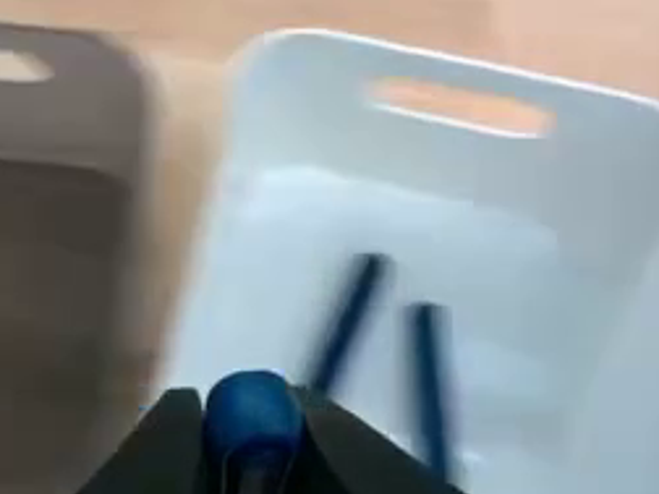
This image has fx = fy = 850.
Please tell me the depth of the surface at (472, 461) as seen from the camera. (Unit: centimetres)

30.1 centimeters

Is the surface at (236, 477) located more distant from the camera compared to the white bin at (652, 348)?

no

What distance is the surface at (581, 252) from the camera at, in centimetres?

32.4 centimeters

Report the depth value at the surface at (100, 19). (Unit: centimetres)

34.1 centimeters

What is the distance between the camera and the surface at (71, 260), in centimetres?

30.7 centimeters

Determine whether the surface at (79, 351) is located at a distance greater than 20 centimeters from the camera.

yes

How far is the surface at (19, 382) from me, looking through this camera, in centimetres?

29.1 centimeters

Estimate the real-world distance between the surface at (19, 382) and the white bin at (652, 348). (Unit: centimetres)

20.4 centimeters

